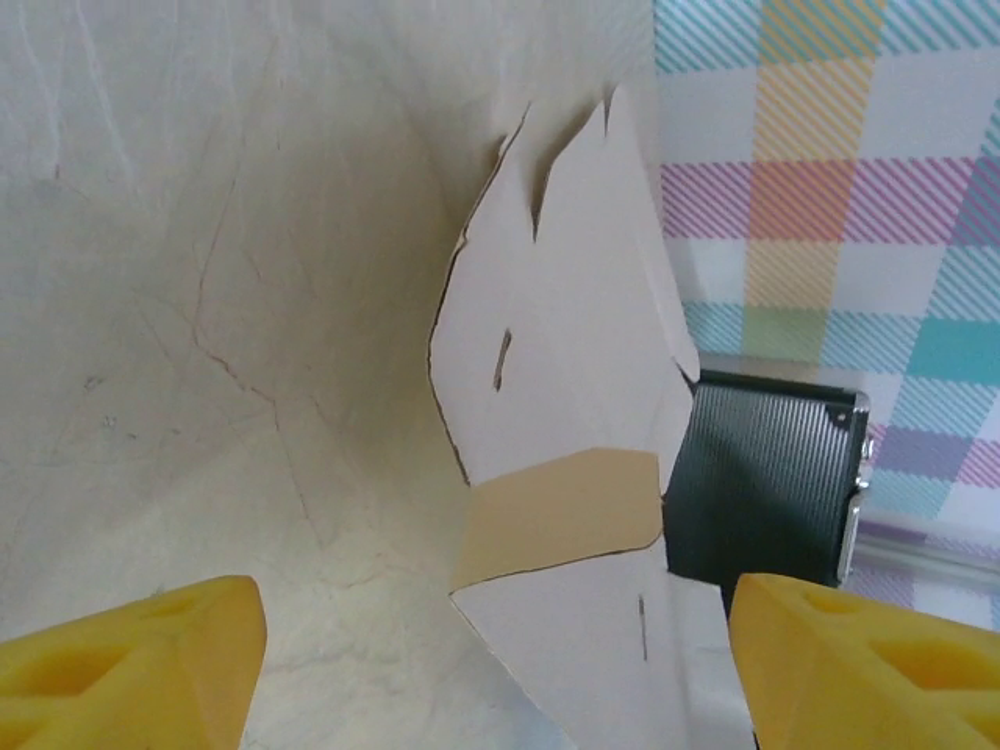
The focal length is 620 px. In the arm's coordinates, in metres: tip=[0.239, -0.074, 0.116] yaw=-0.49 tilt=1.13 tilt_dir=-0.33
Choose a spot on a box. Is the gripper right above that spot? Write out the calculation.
Box: pixel (563, 313)
Spot straight below the gripper: (73, 478)
Gap right in the picture ≈ 0.272 m
Gap up in the picture ≈ -0.013 m, after correcting for the viewing angle (in raw pixels, the point is above the landing spot)
Picture right, in the arm's axes = (cos(yaw), sin(yaw)) = (cos(-0.49), sin(-0.49)) = (0.882, -0.471)
Picture up, in the arm's axes = (-sin(yaw), cos(yaw)) = (0.471, 0.882)
Move = gap right × picture right + gap up × picture up = 0.272 × (0.882, -0.471) + (-0.013) × (0.471, 0.882) = (0.234, -0.140) m
Target = tip + move = (0.239, -0.074) + (0.234, -0.140) = (0.473, -0.214) m
Length of the move = √(0.234² + (-0.140)²) = 0.273 m
Lined up (within 0.02 m)? 0.273 ≥ 0.02, so no
